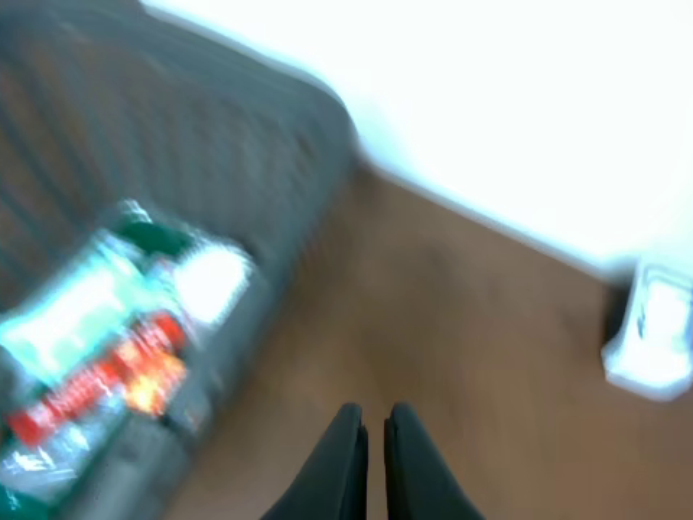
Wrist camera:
**Work out how far point 54,353 is from the camera's viewpoint.**
47 cm

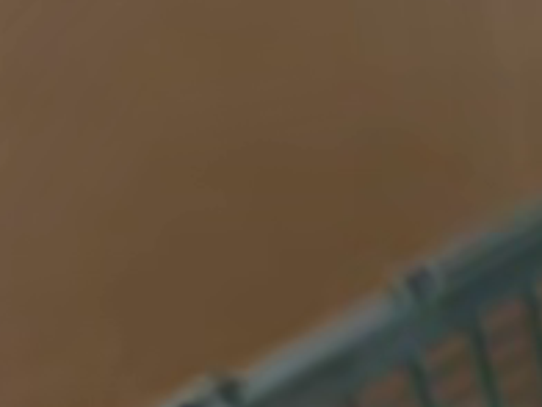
**Work out how far point 31,361 is from the camera's viewpoint.**
54 cm

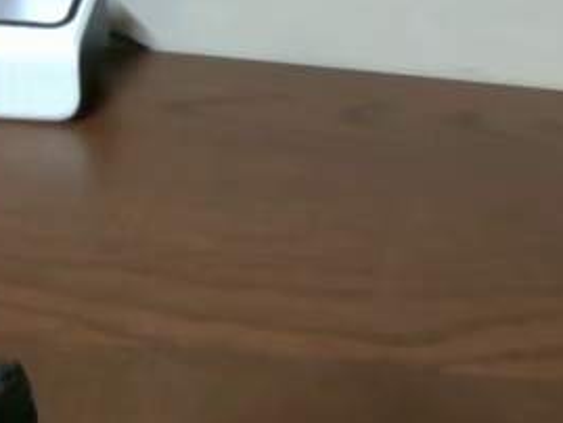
**Work out how far point 448,241 is from the camera's viewpoint.**
40 cm

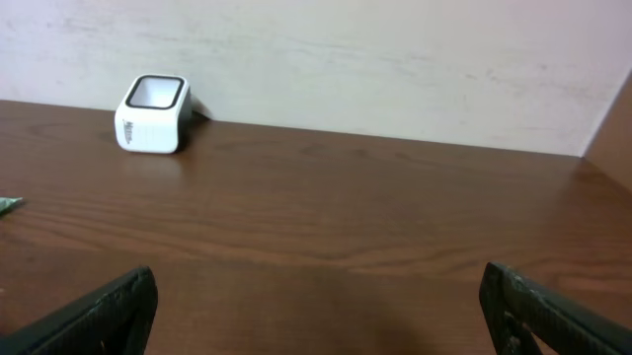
**Work out how far point 162,170 is from the camera's viewpoint.**
44 cm

